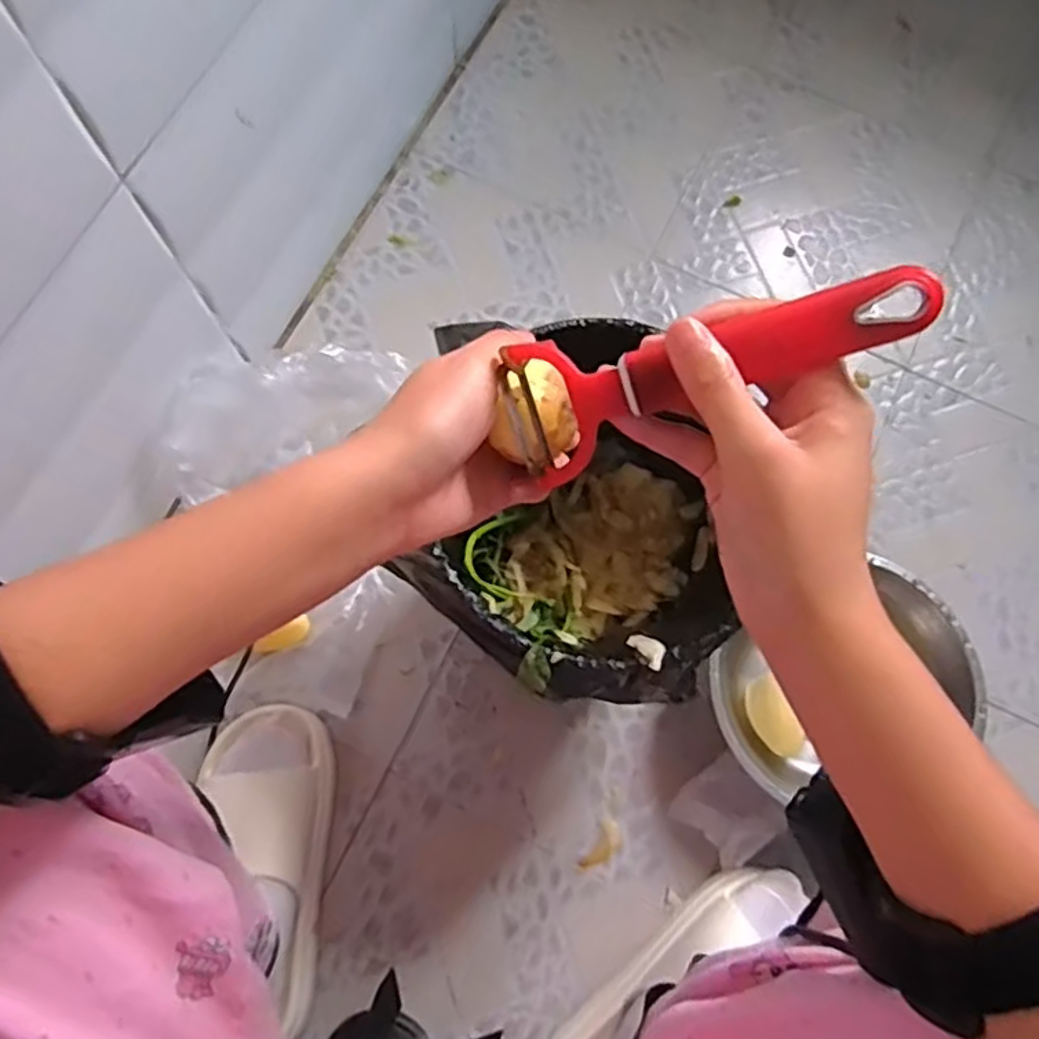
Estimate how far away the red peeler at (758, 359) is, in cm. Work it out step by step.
Edge pixels: (496, 449), (923, 267)
Actual span ~ 17.8 cm
Apparent span = sqrt((923 - 496)**2 + (449 - 267)**2) = 464 px
Focal length ~ 770 px
Depth = focal length * actual span / apparent span = 770 * 17.8 / 464 = 29.5 cm
